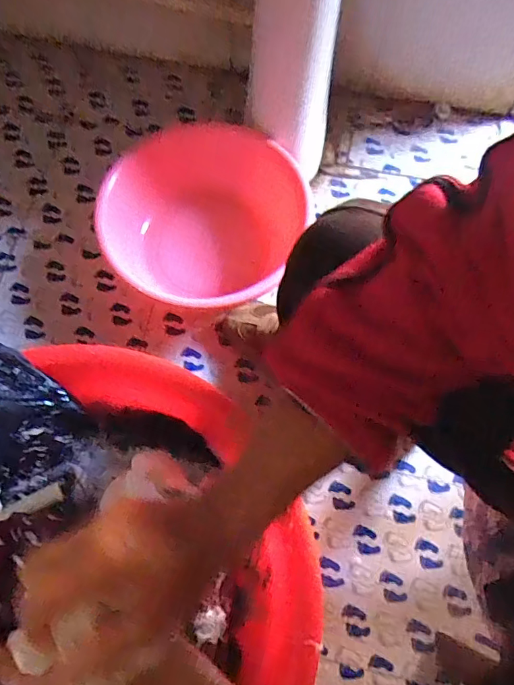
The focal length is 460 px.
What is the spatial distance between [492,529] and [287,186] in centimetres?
67.6

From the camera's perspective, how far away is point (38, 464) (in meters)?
0.626

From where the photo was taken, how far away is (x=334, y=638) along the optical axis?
2.225ft

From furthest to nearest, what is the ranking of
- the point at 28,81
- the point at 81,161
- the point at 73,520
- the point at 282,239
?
the point at 28,81 > the point at 81,161 > the point at 282,239 > the point at 73,520

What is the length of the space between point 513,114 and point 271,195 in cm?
61.0

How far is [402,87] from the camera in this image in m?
1.047

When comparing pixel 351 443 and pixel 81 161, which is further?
pixel 81 161

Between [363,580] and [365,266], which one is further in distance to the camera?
[363,580]

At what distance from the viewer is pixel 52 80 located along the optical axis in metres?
1.157

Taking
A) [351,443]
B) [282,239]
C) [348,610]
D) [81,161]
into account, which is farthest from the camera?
[81,161]

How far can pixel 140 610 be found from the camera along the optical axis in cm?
24.6

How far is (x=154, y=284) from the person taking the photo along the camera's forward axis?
85.8 cm

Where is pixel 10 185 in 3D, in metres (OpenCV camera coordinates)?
(-0.537, -0.337, 1.025)

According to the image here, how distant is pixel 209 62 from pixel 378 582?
1240 millimetres

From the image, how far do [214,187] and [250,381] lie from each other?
15.46 inches

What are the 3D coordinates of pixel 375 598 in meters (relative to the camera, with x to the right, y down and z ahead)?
(0.188, 0.409, 0.703)

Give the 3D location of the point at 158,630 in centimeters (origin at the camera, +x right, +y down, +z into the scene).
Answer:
(-5.7, 16.5, 24.7)

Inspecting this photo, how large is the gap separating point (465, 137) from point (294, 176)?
43.7 centimetres

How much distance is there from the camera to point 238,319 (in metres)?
0.841

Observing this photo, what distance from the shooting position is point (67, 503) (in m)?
0.627

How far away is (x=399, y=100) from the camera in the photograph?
3.567 ft

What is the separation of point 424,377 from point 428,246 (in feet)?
0.239

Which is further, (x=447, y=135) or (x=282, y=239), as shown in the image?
(x=447, y=135)
